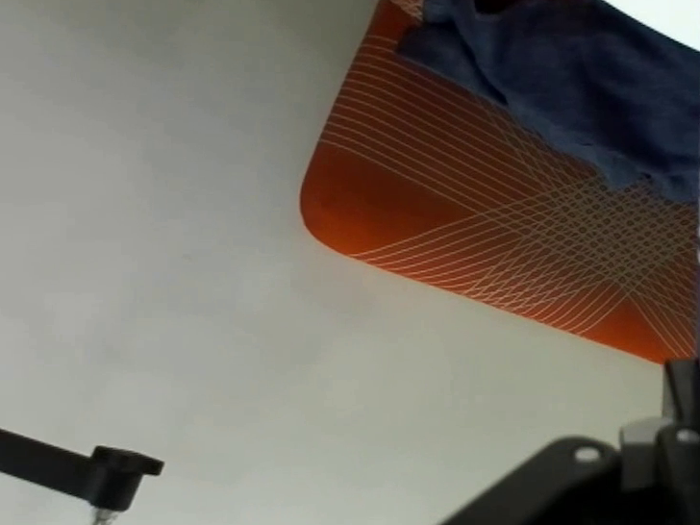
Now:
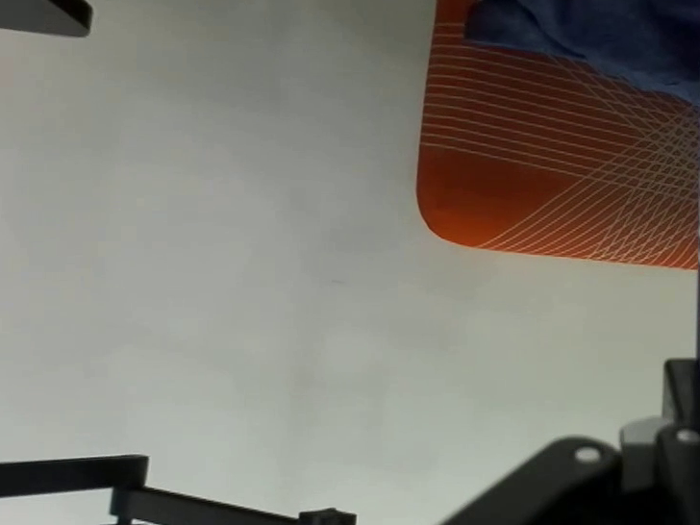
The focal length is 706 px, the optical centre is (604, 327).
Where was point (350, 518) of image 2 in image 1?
[155, 465]
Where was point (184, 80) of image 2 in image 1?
[73, 6]
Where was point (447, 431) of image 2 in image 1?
[265, 443]
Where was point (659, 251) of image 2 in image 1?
[534, 303]
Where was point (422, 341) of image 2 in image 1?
[263, 341]
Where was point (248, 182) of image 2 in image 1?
[114, 128]
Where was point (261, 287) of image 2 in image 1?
[92, 240]
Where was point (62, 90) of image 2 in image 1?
out of view
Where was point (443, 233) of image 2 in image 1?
[319, 233]
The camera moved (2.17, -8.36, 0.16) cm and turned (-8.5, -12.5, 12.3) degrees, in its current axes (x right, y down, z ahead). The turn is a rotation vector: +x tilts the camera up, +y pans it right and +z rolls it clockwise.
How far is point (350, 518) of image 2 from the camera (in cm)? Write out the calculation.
Match in image 1: (155, 465)
Lens distortion: small
Without the rotation = (155, 465) rotated by (8.5, 12.5, -12.3) degrees = (378, 416)
Disparity in y = 416 - 518 = -102 px
Pixels from centre = 416 - 327 = 89 px
Depth = (focal length * move down - pixels from centre * move ahead) / disparity = (706 * (-8.36) - 89 * 0.16) / (-102) = (-5902.16 - 14.24) / (-102) = -5916.4 / (-102) = 58.0 cm
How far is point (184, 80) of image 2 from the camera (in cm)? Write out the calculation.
Match in image 1: (73, 6)
Lens distortion: small
Without the rotation = (73, 6) rotated by (8.5, 12.5, -12.3) degrees = (198, 26)
Disparity in y = 26 - 80 = -54 px
Pixels from centre = 26 - 327 = -301 px
Depth = (focal length * move down - pixels from centre * move ahead) / disparity = (706 * (-8.36) - (-301) * 0.16) / (-54) = (-5902.16 - (-48.16)) / (-54) = -5854 / (-54) = 108.4 cm
